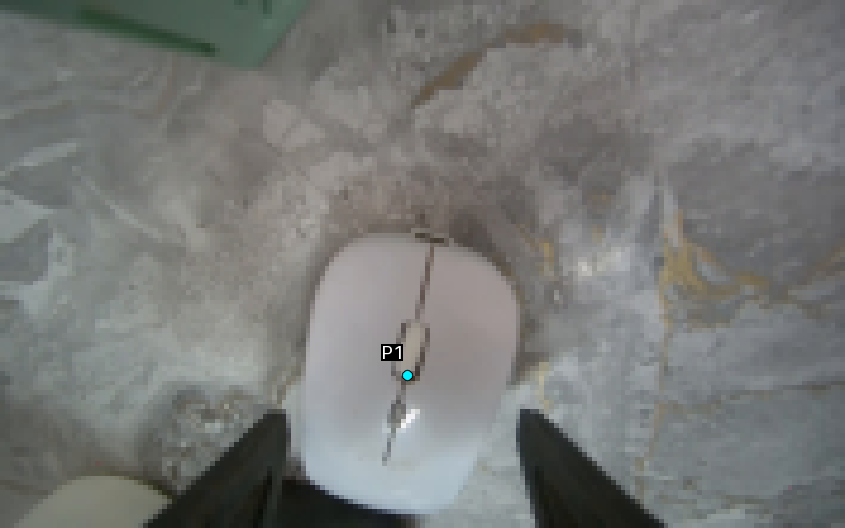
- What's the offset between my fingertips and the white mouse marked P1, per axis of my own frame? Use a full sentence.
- My fingers reach the white mouse marked P1 once I move 0.0 centimetres left, 2.8 centimetres up and 0.6 centimetres back.
